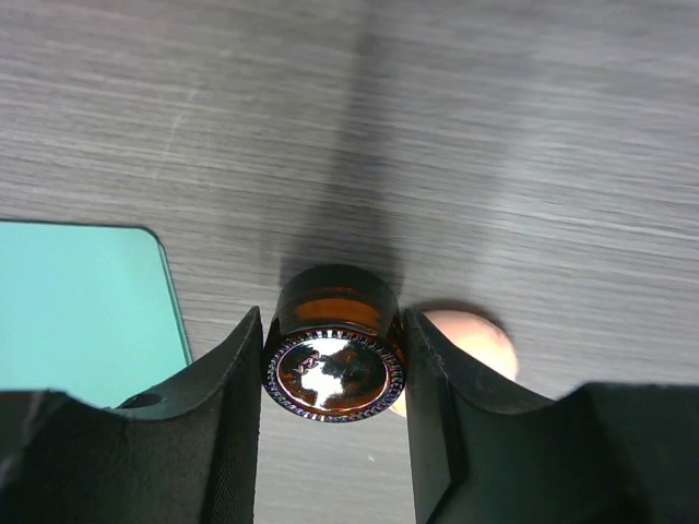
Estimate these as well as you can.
Distance, pixel <180, 285> to the dark brown round jar at <333, 354>? In centimetres, please.
=> 7 cm
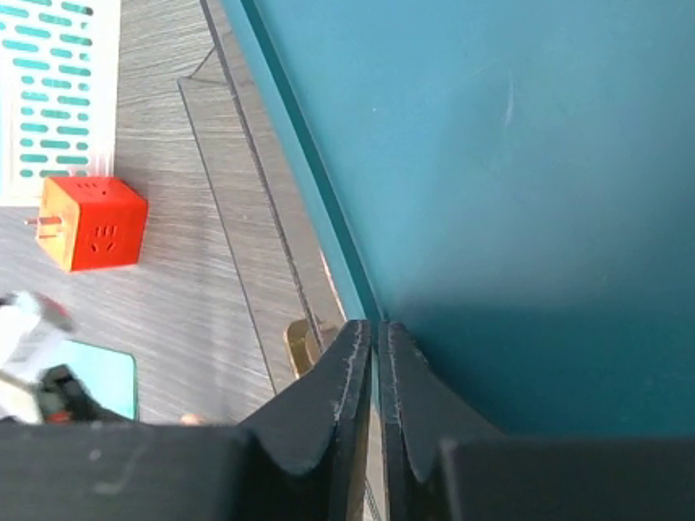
Distance, pixel <153, 310> to the teal lid at <595, 112>? In centimetres, please.
=> 45 cm
